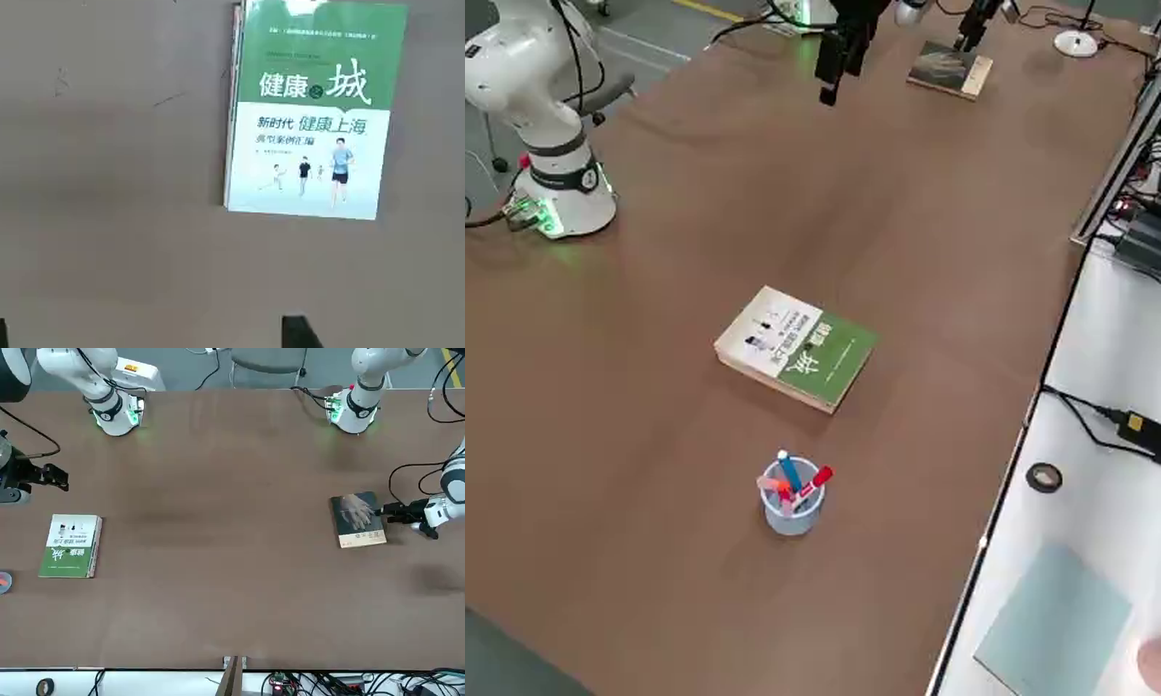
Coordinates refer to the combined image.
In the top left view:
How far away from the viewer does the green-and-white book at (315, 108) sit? 51.5 centimeters
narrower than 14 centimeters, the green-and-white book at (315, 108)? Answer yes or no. no
